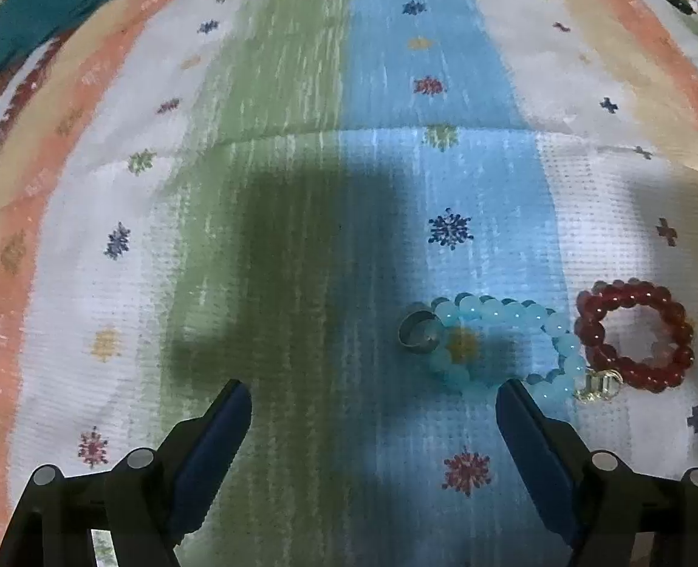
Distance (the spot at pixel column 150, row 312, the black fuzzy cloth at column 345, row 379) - Not in view
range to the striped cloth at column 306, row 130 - 0.21 metres
